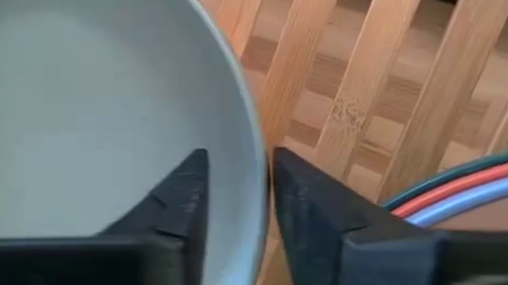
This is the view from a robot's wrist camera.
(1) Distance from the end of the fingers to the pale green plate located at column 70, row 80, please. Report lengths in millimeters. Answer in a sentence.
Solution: From the fingertips, the distance to the pale green plate located at column 70, row 80 comes to 86mm.
